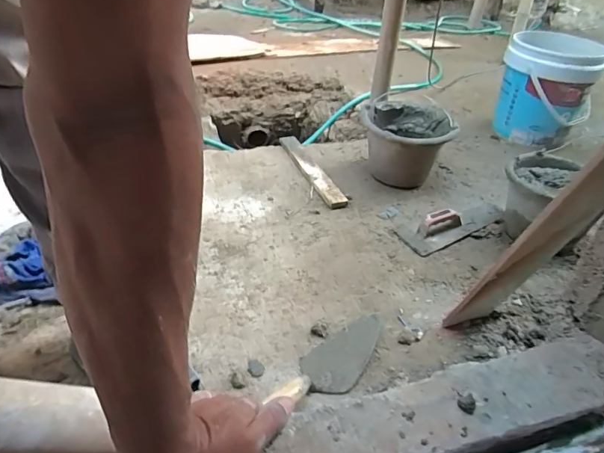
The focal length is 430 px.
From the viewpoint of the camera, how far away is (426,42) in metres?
2.396

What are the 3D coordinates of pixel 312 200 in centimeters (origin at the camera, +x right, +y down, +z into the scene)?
(2.7, -6.3, 105.7)

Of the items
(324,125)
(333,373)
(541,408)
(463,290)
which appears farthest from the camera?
(324,125)

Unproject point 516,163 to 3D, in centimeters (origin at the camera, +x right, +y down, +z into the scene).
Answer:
(49.2, -14.5, 95.3)

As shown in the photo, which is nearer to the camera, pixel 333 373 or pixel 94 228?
pixel 94 228

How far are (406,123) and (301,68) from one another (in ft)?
3.352

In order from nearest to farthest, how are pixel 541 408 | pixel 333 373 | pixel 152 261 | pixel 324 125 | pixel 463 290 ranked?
1. pixel 152 261
2. pixel 541 408
3. pixel 333 373
4. pixel 463 290
5. pixel 324 125

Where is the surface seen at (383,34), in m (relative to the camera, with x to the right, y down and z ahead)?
(0.262, -0.613, 1.365)

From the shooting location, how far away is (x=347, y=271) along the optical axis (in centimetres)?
84.6

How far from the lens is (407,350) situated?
690 millimetres

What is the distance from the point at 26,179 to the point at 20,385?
0.216 metres

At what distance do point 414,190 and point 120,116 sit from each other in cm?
101.1

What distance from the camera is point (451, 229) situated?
3.208ft

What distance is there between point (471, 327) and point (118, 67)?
2.303ft

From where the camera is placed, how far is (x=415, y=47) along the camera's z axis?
7.786 ft

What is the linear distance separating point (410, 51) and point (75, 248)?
8.073 feet

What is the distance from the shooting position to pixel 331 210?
102.1 centimetres

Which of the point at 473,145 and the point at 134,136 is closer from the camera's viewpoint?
the point at 134,136

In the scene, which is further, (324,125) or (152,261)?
(324,125)

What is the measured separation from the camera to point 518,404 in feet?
1.252

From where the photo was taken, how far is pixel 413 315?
0.755 meters

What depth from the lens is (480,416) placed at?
1.218 ft

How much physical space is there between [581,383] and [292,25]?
269.0 cm
